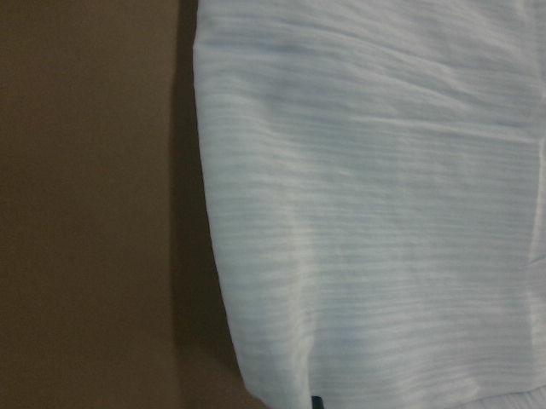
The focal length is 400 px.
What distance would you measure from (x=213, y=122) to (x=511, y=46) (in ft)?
0.495

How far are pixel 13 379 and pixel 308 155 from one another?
0.138m

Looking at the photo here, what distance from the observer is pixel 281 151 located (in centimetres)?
15.8

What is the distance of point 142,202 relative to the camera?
0.151m

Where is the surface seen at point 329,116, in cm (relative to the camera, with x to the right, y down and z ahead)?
(2.4, -3.8, 16.7)

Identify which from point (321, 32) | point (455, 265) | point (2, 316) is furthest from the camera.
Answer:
point (455, 265)

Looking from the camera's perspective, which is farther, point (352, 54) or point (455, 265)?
point (455, 265)

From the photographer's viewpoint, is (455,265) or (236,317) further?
(455,265)

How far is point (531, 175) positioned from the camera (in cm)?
19.7

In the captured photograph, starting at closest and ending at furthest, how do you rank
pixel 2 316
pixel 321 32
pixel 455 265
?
pixel 2 316, pixel 321 32, pixel 455 265

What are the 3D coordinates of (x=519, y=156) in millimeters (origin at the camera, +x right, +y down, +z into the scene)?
(121, -25, 195)

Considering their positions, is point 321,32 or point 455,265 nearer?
point 321,32

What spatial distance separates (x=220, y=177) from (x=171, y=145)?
2.5cm

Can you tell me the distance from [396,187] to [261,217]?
0.069m

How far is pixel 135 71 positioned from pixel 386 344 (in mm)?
151

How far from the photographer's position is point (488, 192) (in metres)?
0.192

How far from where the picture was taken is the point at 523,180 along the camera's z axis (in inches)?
7.74

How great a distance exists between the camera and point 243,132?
0.150 m

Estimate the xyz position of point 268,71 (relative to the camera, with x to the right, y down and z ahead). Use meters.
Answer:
(-0.002, -0.053, 0.155)

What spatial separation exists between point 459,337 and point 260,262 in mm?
111

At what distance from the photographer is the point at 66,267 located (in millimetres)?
145

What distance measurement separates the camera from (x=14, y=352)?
14.1 centimetres

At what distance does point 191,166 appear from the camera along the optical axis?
15.5 centimetres
